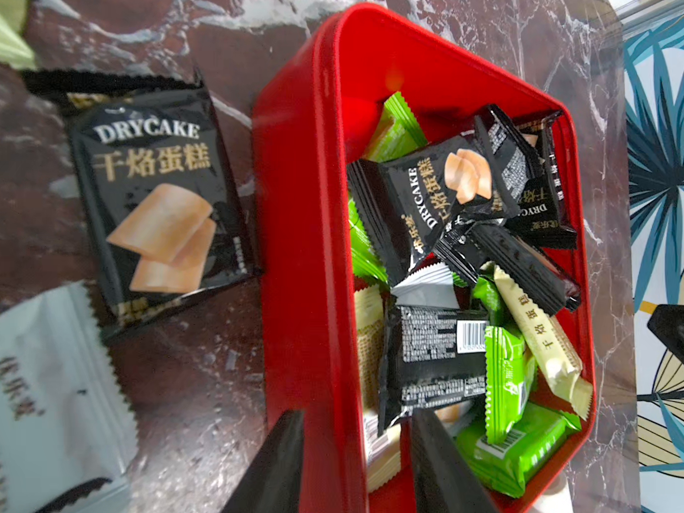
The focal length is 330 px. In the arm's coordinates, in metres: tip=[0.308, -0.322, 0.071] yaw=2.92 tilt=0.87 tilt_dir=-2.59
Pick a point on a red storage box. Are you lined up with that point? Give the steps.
Red storage box: at (368, 56)
Going straight down, the gripper lands at: (355, 422)
Error right in the image ≈ 0.019 m
Error up in the image ≈ 0.118 m
Image right, in the arm's axes = (cos(yaw), sin(yaw)) = (cos(2.92), sin(2.92)) = (-0.976, 0.220)
Image up, in the arm's axes = (-sin(yaw), cos(yaw)) = (-0.220, -0.976)
Move = error right · image right + error up · image up = 0.019 · (-0.976, 0.220) + 0.118 · (-0.220, -0.976) = (-0.045, -0.111) m
New position = tip + move = (0.308, -0.322) + (-0.045, -0.111) = (0.263, -0.433) m
Distance to move = √((-0.045)² + (-0.111)²) = 0.120 m
Lined up (within 0.02 m)? 0.120 ≥ 0.02, so no
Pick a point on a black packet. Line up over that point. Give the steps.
Black packet: at (142, 126)
Going straight down, the gripper lands at: (355, 422)
Error right in the image ≈ -0.052 m
Error up in the image ≈ 0.080 m
Image right, in the arm's axes = (cos(yaw), sin(yaw)) = (cos(2.92), sin(2.92)) = (-0.976, 0.220)
Image up, in the arm's axes = (-sin(yaw), cos(yaw)) = (-0.220, -0.976)
Move = error right · image right + error up · image up = -0.052 · (-0.976, 0.220) + 0.080 · (-0.220, -0.976) = (0.033, -0.090) m
New position = tip + move = (0.308, -0.322) + (0.033, -0.090) = (0.341, -0.412) m
Distance to move = √(0.033² + (-0.090)²) = 0.096 m
Lined up before moving (within 0.02 m)? 0.096 ≥ 0.02, so no
